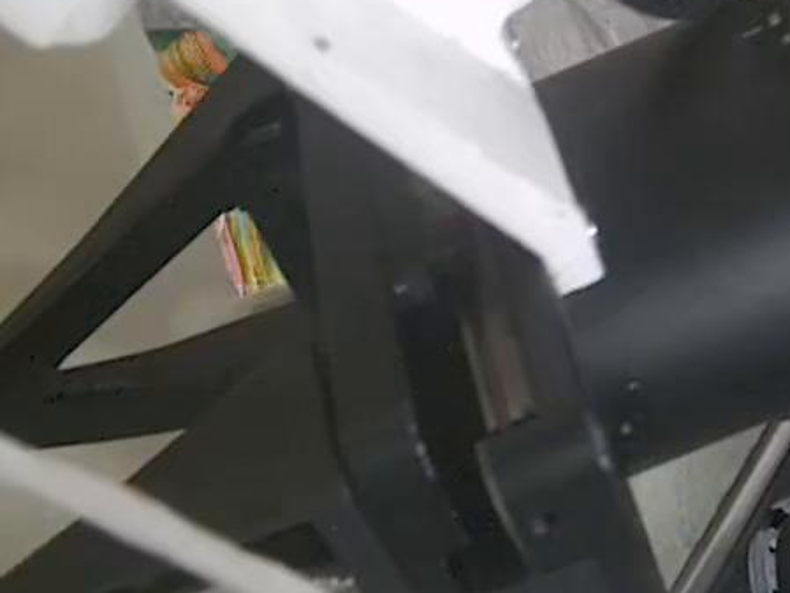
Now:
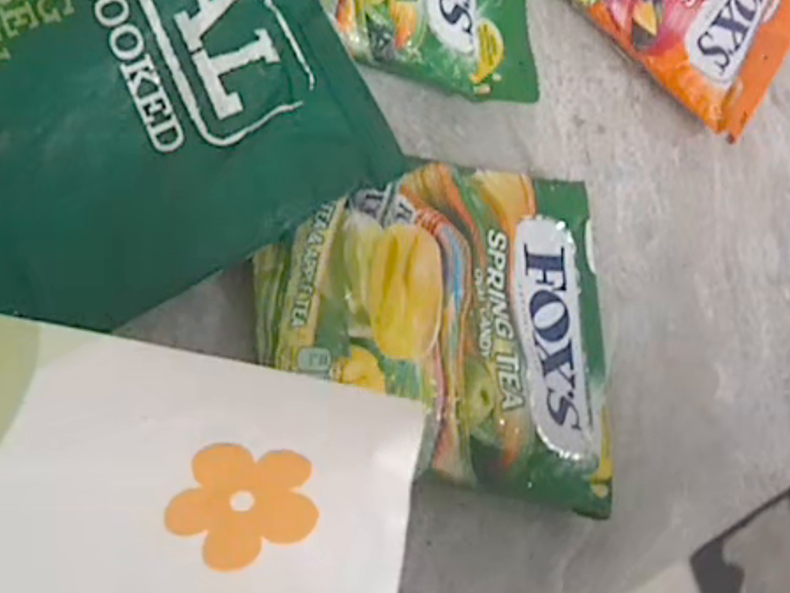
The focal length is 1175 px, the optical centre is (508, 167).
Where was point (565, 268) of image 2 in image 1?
hidden
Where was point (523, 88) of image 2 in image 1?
out of view
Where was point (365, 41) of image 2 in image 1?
out of view
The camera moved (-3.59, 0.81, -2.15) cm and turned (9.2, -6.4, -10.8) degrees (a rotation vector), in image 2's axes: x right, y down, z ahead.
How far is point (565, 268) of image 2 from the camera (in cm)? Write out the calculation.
Match in image 1: hidden, so can't triangulate
Depth: about 50.3 cm
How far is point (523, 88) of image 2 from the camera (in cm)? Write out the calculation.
Match in image 1: out of view, so can't triangulate
Depth: about 53.3 cm
